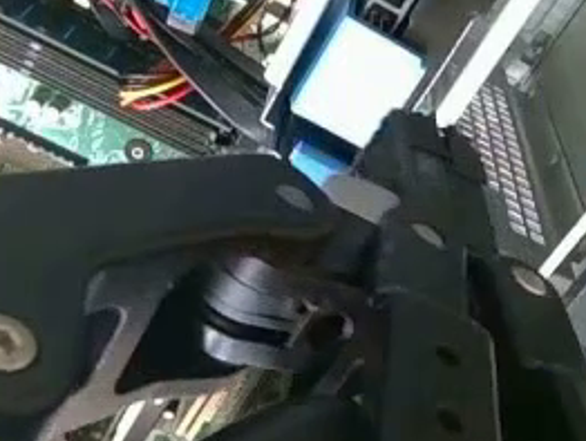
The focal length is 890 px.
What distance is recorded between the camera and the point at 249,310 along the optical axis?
0.11 meters

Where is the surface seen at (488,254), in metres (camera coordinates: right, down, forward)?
(0.028, 0.005, 0.126)

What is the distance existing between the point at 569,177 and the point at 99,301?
21.4cm

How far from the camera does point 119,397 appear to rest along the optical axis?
0.10 metres

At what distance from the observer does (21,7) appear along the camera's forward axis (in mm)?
325

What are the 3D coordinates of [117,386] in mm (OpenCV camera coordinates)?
(-19, 18, 99)

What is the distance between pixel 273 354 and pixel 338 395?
0.02 meters

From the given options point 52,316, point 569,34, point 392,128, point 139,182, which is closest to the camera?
point 52,316

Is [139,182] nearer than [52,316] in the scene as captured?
No

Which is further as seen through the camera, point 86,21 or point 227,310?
point 86,21

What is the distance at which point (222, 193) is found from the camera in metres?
0.11

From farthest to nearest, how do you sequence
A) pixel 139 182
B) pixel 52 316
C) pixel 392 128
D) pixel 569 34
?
pixel 569 34 > pixel 392 128 > pixel 139 182 > pixel 52 316

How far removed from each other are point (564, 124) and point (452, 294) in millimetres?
208

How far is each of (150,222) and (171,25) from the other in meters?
0.19

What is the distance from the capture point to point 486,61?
0.645 ft

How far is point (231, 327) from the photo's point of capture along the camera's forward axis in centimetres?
10.8

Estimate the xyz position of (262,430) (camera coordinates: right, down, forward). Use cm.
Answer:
(-0.3, 1.9, 8.0)

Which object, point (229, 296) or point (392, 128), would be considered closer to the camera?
point (229, 296)

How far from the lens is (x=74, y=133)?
0.38m

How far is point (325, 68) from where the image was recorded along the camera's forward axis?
0.20 metres

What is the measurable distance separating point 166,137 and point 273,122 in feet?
0.50

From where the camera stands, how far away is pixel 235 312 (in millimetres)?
107
